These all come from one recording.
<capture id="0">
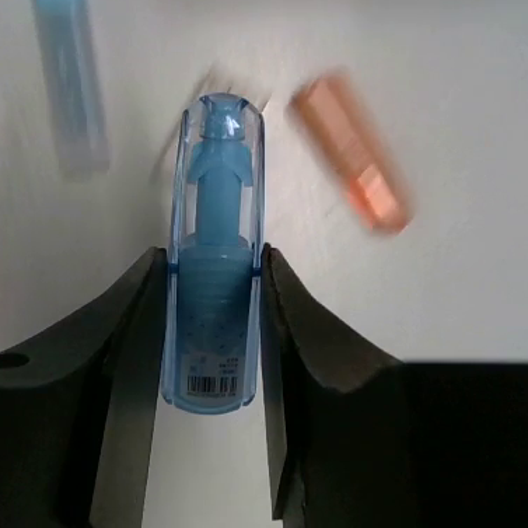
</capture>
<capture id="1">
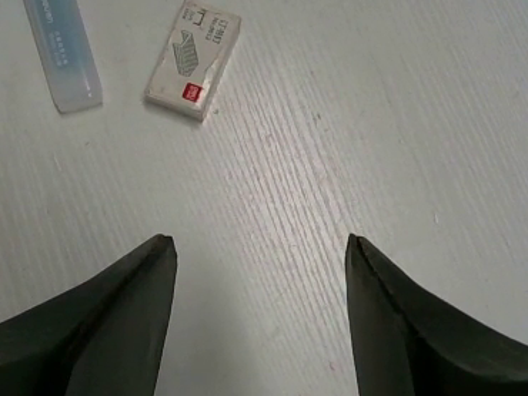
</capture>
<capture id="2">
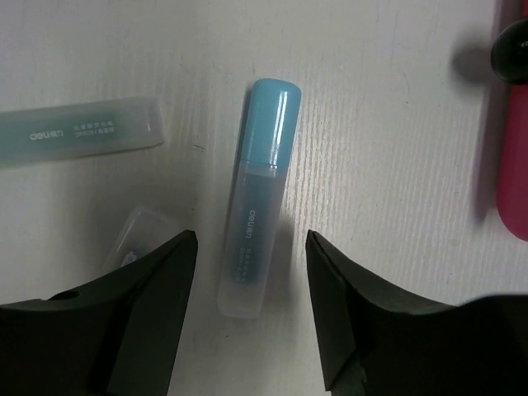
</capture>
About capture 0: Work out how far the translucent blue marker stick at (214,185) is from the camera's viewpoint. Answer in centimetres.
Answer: About 13.8 centimetres.
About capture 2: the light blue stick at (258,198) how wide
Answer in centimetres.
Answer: About 2.3 centimetres.
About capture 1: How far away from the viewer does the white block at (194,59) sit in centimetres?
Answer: About 27.6 centimetres.
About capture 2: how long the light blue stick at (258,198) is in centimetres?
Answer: About 11.9 centimetres.
